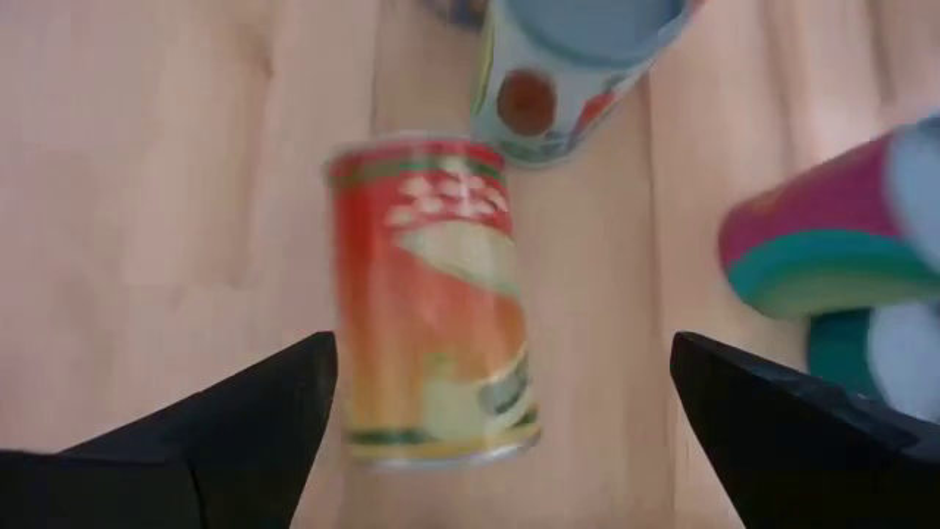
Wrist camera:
- Forward distance along the gripper's axis, fingertips to the red-and-orange can? (Unit: cm) Just the number.
= 2.9
- side-to-side offset of the red-and-orange can from fingertips
(Unit: cm)
= left by 2.1
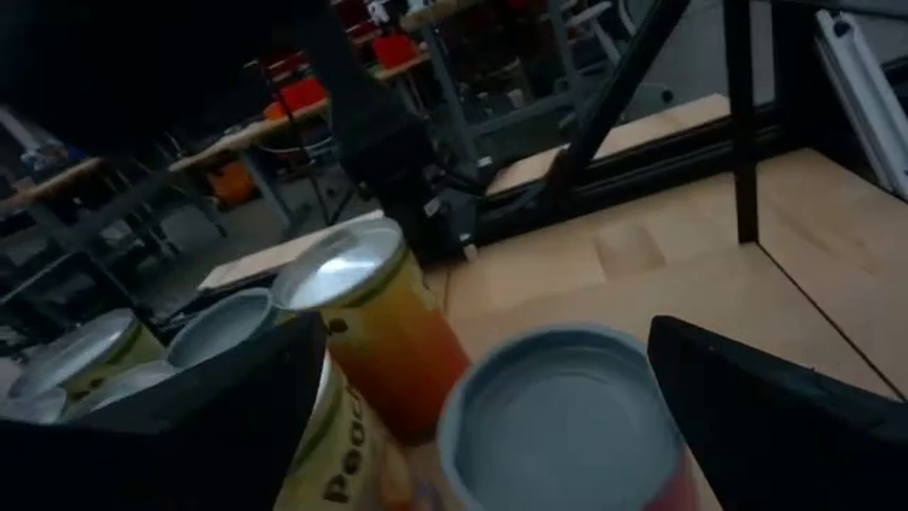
- Forward distance along the gripper's axis, fingertips to the orange can @ (376, 320)? (Unit: cm) Just the number.
= 7.8
- side-to-side offset of the orange can @ (376, 320) from fingertips
(Unit: cm)
= left by 4.4
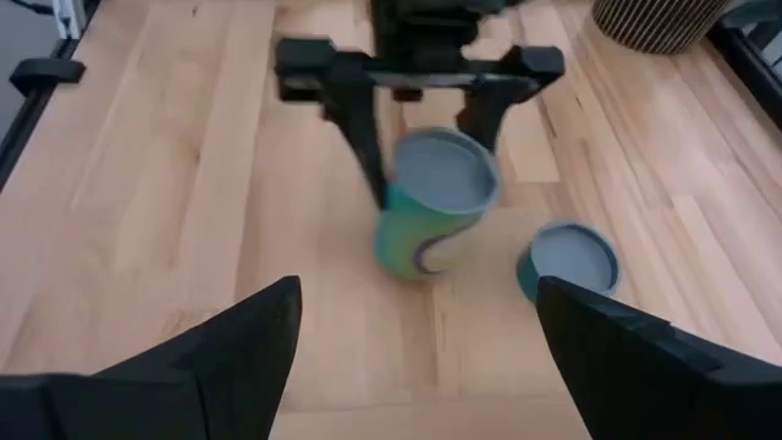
- Forward distance along the gripper's axis, fingertips to the little @ (416, 258)? (Unit: cm) Just the number.
= 14.5
